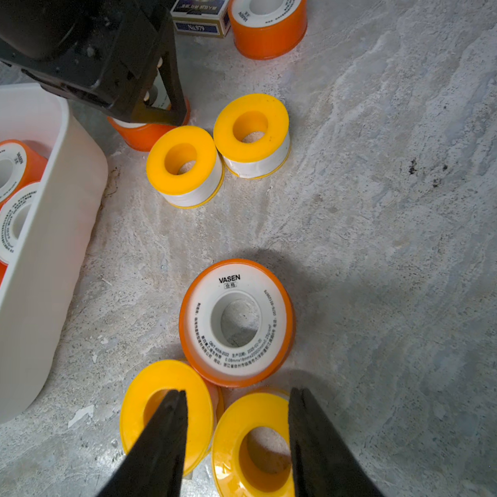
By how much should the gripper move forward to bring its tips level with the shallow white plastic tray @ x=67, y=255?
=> 12.1 cm
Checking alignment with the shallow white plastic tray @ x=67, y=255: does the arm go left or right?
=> Left
